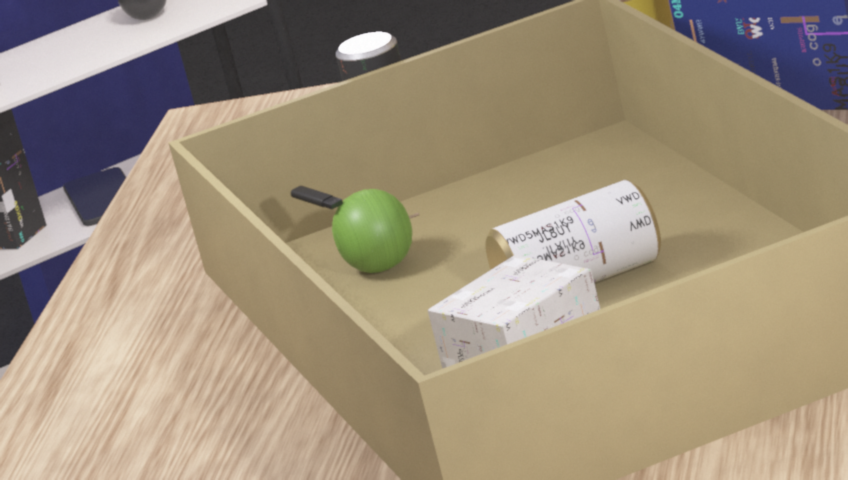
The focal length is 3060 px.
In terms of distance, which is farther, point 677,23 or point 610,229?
point 677,23

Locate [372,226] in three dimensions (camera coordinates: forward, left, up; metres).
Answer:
(2.444, 0.041, 0.011)

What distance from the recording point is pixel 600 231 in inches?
91.77

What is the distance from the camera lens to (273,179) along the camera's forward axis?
256.7 centimetres

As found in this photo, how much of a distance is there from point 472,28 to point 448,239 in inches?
126.67

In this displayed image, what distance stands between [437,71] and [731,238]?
338mm

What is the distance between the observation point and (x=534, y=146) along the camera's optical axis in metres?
2.643

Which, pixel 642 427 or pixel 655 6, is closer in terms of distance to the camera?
pixel 642 427

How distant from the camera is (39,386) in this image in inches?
96.00

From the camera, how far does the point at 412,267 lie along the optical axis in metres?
2.477

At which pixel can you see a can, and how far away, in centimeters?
[585,233], 232.8 centimeters

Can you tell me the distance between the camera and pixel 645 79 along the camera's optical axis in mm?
2582

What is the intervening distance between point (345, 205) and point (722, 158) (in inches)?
12.08

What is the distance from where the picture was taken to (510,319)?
2.183 m

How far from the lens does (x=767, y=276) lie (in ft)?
6.776

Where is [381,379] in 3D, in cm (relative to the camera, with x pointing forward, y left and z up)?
(209.3, 2.9, -9.5)

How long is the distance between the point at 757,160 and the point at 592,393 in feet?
1.383

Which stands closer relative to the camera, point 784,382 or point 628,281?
point 784,382
